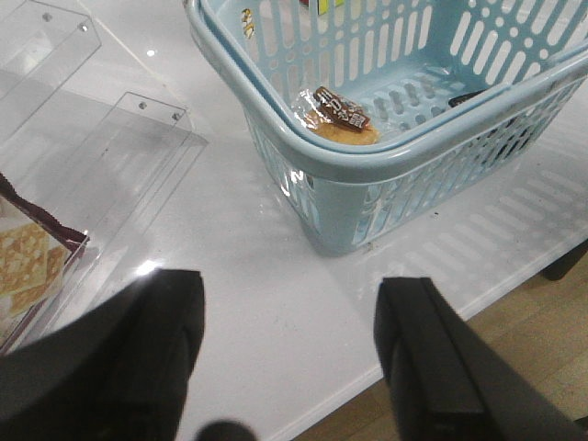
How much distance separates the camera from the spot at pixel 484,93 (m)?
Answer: Approximately 0.273 metres.
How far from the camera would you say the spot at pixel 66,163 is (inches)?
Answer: The spot at pixel 66,163 sits about 19.6 inches away.
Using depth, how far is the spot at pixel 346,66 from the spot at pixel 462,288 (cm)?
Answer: Roughly 25.5 centimetres.
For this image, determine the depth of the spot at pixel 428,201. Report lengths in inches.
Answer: Its depth is about 16.4 inches.
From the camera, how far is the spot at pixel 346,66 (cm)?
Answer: Roughly 48.6 centimetres from the viewpoint.
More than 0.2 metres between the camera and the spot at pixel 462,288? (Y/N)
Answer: Y.
